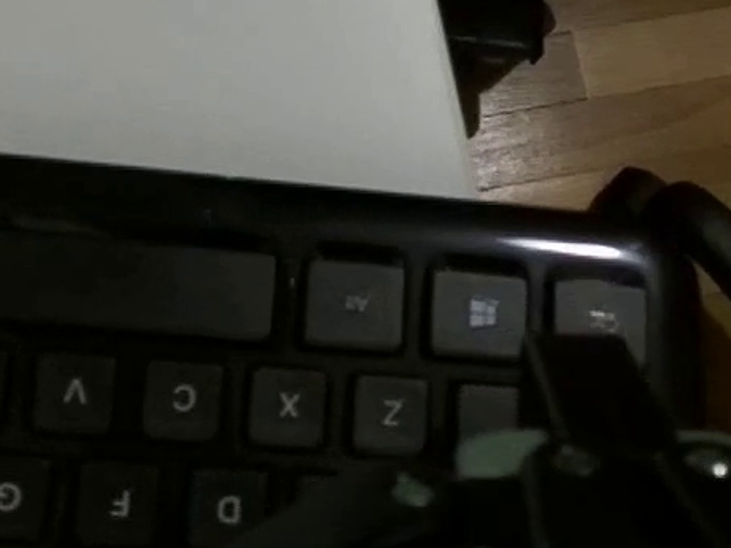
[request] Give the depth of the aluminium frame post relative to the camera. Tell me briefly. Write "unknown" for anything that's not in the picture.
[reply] unknown
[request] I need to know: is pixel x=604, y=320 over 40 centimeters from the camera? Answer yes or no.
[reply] no
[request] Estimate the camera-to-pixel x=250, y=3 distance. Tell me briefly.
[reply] It's 24.2 centimeters away.
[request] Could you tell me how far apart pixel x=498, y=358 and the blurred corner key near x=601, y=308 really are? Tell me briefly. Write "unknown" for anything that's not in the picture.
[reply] About 2.3 centimeters apart.
